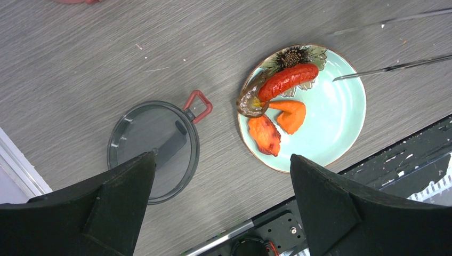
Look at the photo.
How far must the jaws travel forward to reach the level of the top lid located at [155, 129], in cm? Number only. 14.8
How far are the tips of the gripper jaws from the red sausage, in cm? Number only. 22.2
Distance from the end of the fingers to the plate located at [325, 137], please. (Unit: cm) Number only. 28.0
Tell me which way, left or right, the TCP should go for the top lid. left
